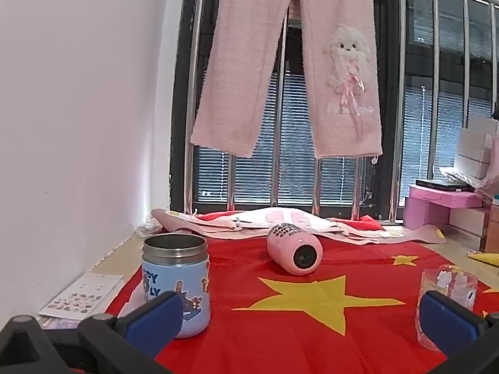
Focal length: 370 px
**From this view, does the pink cup seen at x=295, y=249 appear narrower than 200 millimeters?
Options: Yes | No**
Yes

**Left or right: which way does the red flag cloth seen at x=304, y=319 travel to reach the blue tumbler seen at x=176, y=279 in this shot?
Options: right | left**
left

**Seen from the camera, does the pink cup seen at x=295, y=249 appear farther or closer than the blue tumbler seen at x=176, y=279?
Options: closer | farther**
farther

**From the camera's view, compared with the pink cup seen at x=295, y=249, is the blue tumbler seen at x=176, y=279 right or left?
Options: right | left**
left

